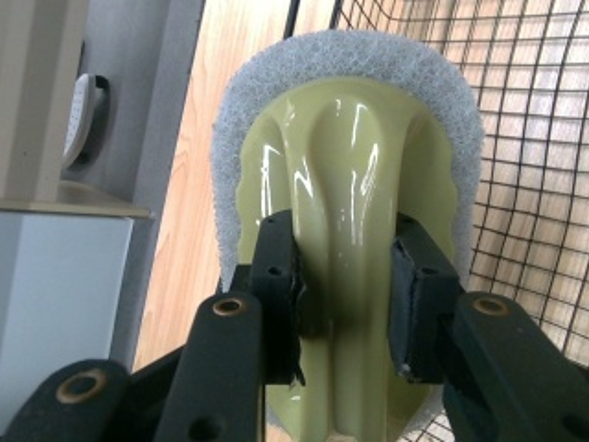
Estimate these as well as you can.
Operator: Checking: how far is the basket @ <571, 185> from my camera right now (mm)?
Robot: I'd say 199 mm.
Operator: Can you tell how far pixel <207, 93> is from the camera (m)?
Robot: Roughly 0.373 m from the viewpoint.
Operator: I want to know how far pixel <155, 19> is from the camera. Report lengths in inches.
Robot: 60.2 in or so.
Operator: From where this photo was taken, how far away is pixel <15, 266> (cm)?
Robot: Its depth is about 112.3 cm.
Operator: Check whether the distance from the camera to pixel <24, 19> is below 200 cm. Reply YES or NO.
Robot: YES
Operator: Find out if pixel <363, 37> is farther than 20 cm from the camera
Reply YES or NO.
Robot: NO
